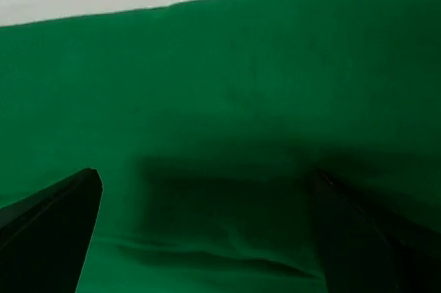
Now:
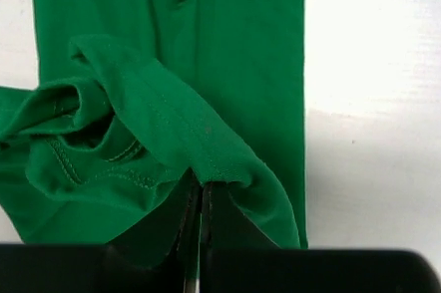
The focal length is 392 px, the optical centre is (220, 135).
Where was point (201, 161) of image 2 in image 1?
moved
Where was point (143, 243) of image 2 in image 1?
on the gripper
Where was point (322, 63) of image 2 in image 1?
out of view
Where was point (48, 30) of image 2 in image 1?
out of view
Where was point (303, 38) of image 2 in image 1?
out of view
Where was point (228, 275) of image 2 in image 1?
on the gripper
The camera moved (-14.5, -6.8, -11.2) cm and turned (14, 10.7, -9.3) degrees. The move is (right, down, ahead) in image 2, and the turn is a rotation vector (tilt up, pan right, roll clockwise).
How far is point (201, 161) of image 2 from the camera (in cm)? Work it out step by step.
Same point in image 1: it moved, so can't triangulate
Depth: about 14.0 cm
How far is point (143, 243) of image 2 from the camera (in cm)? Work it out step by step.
Same point in image 1: it moves with the camera, so can't triangulate
Depth: about 7.9 cm
